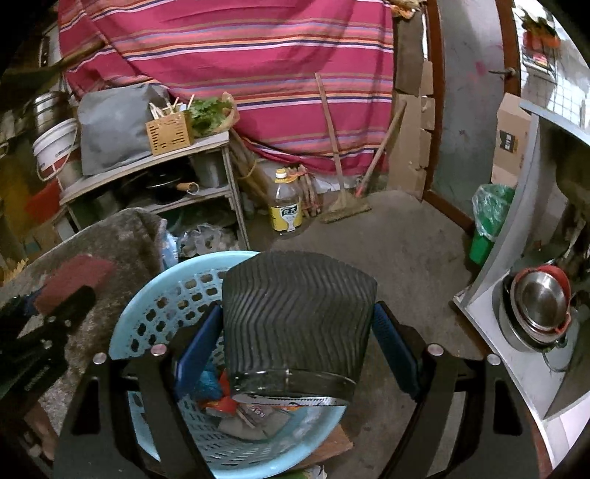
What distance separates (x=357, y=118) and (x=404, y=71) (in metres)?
0.488

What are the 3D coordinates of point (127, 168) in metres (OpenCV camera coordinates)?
(-0.599, -0.262, 0.612)

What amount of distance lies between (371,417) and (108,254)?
2.537ft

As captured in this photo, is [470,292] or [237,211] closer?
[470,292]

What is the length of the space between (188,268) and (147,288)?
0.060 metres

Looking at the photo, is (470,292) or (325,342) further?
(470,292)

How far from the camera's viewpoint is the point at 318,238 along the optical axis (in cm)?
111.6

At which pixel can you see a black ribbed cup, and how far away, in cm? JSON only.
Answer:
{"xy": [299, 317], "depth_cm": 8.7}

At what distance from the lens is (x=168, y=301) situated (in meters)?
0.251

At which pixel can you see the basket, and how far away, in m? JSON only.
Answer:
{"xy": [155, 306], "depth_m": 0.233}

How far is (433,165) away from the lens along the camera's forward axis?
46.70 inches

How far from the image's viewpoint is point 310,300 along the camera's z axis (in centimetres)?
9.3

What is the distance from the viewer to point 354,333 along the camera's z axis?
0.089m

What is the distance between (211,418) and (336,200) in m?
1.182

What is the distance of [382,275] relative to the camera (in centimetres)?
91.1

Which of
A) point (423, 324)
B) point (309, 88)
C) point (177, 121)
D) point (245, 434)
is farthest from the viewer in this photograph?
point (309, 88)

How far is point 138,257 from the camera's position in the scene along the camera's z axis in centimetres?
32.7

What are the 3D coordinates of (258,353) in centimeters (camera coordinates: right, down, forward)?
(-1.4, 4.1, 7.5)

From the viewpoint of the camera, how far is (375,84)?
103.0cm
